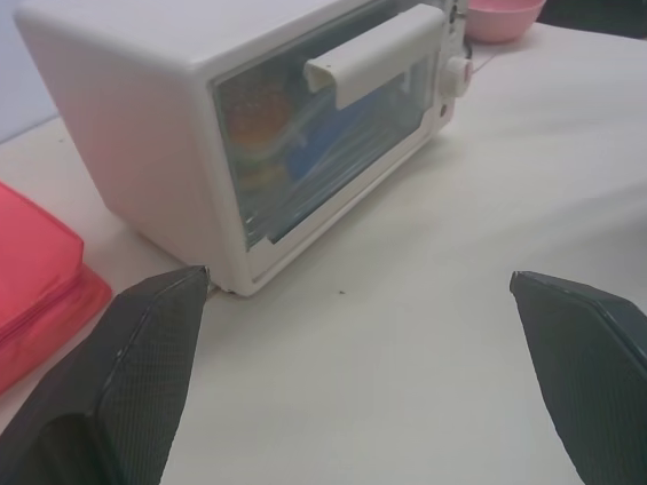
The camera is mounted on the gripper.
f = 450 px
depth of the point at (134, 407)
Options: 0.07 m | 0.03 m
0.07 m
Find the depth of the point at (567, 389).
Options: 0.17 m | 0.08 m | 0.12 m
0.08 m
Distance of the point at (132, 230) from camera < 0.5 m?
Options: Yes | No
Yes
Where along the depth axis is the point at (405, 272), counting from the camera?
Options: 0.34 m | 0.66 m | 0.18 m
0.34 m
How far into the scene is the point at (358, 303), counting from the camera?
Options: 0.65 m | 0.33 m | 1.30 m | 0.16 m
0.33 m
how far away is the point at (146, 285) from the camera in this shot
Options: 0.08 m | 0.05 m | 0.15 m
0.08 m
What's the distance from my viewpoint to the point at (252, 331)?
Options: 0.50 m | 0.31 m | 0.20 m | 0.12 m
0.31 m
